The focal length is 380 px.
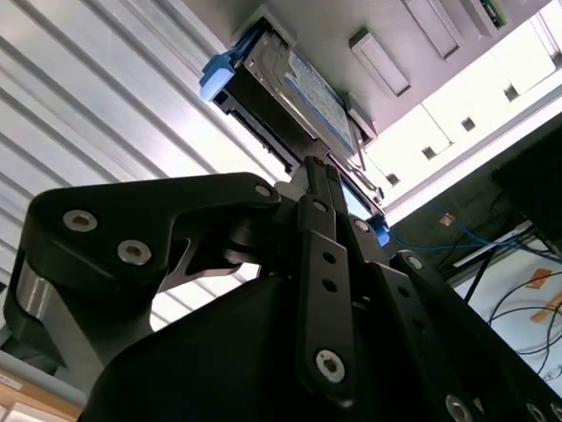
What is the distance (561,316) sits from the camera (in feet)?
4.460

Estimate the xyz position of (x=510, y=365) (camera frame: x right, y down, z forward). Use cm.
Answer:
(5.5, 3.7, 8.9)

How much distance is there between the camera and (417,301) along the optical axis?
9.2 cm

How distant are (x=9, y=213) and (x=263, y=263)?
395mm

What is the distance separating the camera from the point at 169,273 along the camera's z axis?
0.096 m

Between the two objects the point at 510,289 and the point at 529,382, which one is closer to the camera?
the point at 529,382

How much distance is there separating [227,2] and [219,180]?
8.78 inches

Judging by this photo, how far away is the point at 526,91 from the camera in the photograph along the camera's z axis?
304 mm

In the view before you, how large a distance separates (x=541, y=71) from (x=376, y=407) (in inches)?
13.01

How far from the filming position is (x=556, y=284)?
127.8cm

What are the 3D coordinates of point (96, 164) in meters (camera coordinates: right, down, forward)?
(-0.175, -0.044, 0.361)

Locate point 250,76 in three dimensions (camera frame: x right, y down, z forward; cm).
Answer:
(-1.3, -5.7, 15.9)

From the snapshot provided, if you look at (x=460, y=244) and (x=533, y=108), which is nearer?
(x=533, y=108)

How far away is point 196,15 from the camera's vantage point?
284mm

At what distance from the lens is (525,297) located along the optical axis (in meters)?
1.321

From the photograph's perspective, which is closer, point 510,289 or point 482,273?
point 482,273

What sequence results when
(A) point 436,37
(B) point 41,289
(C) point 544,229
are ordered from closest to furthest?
(B) point 41,289
(A) point 436,37
(C) point 544,229

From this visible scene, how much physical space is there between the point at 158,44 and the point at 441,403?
31.4 centimetres

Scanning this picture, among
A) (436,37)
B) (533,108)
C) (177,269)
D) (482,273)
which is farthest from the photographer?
(482,273)

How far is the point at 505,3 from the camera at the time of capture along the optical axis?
264 millimetres

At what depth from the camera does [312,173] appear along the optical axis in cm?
14.8

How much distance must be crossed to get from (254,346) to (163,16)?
292 mm

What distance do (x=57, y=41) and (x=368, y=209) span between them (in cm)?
28.6
